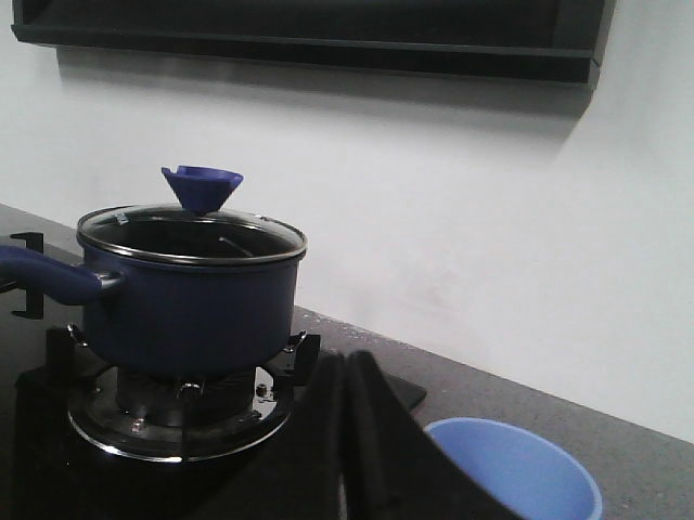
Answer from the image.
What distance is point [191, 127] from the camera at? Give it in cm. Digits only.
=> 76.2
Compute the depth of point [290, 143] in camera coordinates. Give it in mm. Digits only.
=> 679
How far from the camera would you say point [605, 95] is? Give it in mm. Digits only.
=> 494
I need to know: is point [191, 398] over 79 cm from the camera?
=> No.
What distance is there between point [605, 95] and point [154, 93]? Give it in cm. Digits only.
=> 60.9
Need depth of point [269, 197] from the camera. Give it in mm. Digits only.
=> 708
